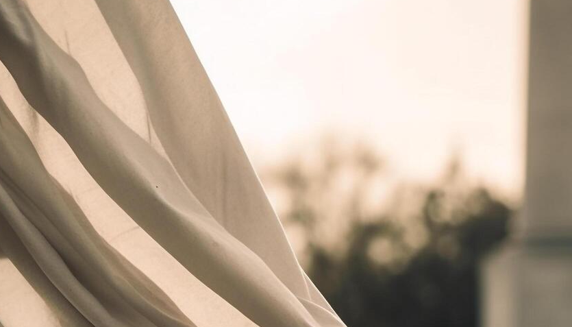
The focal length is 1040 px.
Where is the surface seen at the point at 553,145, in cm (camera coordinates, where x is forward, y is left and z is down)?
(1165, -299, -20)

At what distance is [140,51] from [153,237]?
1.19 feet

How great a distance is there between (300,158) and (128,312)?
28.7 metres

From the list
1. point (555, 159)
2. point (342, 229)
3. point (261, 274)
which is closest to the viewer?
point (261, 274)

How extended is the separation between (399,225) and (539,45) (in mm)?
20776

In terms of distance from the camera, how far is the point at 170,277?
1731mm

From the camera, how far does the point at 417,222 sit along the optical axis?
32.9 m

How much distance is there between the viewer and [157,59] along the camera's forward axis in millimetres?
1843

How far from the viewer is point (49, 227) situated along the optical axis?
165cm

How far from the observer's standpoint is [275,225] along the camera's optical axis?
5.92 feet

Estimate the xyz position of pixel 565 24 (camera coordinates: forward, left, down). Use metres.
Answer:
(11.68, -3.12, -1.55)

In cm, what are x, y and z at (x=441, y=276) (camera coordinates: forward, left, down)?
(3191, -477, 347)

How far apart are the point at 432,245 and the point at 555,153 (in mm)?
21526

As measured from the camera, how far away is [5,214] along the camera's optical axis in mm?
1628

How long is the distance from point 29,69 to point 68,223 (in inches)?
10.2

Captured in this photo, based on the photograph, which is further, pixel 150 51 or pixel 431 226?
pixel 431 226

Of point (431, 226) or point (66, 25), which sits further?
point (431, 226)

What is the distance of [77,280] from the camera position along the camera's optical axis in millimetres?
1652

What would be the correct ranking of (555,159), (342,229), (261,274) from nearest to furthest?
(261,274) → (555,159) → (342,229)

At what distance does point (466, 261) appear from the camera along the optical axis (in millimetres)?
32477

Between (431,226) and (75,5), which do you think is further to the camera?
(431,226)

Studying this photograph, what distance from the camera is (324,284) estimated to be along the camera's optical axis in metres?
27.8

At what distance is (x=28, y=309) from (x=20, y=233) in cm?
16
